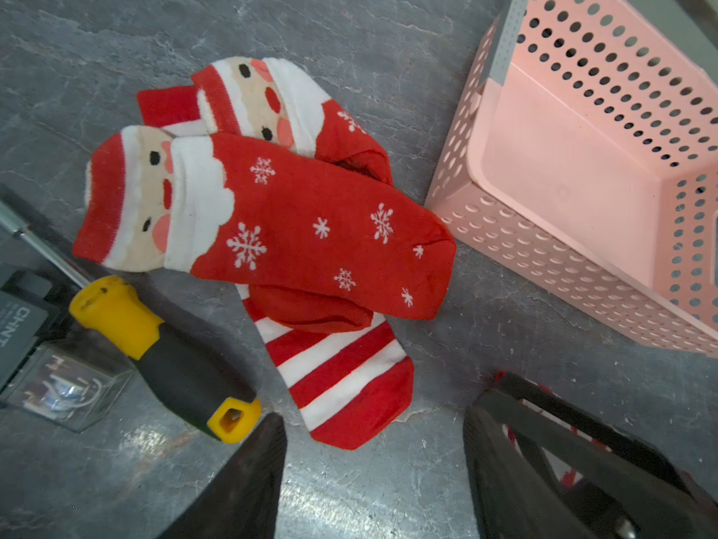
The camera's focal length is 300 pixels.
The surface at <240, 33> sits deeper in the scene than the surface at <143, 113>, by 3.7 cm.
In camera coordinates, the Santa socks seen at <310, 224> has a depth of 18.2 cm.
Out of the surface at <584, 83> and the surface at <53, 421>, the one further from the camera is the surface at <584, 83>.
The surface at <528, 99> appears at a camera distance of 28.5 cm.
